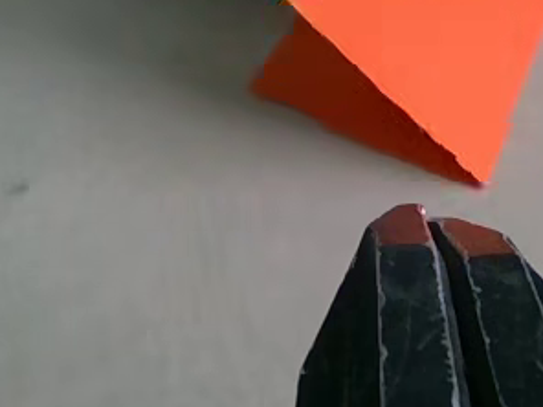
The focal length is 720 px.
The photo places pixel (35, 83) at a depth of 8.3in.
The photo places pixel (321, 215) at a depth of 7.5in.
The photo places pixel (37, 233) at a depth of 7.4in.
